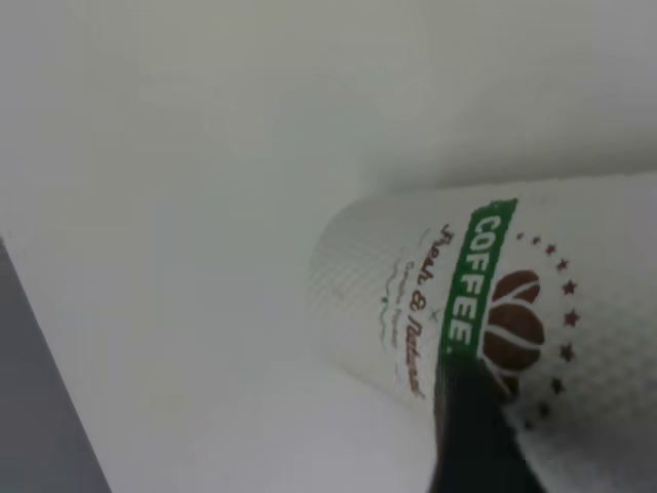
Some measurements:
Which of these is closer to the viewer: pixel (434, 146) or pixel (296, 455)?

Pixel (434, 146)

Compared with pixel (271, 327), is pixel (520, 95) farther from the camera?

No

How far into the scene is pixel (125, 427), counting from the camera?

434 millimeters

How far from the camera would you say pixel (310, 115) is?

253 millimeters

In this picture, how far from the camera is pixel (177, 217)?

329 millimeters

